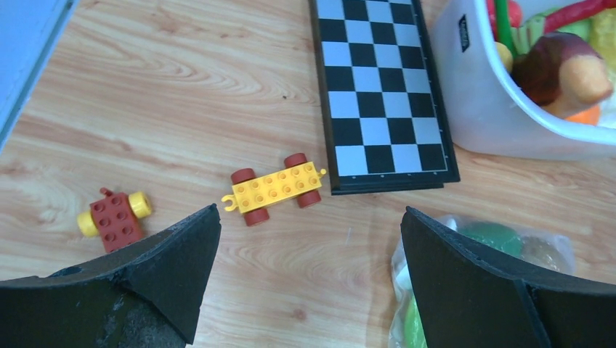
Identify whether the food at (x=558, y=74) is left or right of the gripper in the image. right
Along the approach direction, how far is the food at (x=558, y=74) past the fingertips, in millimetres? 152 millimeters
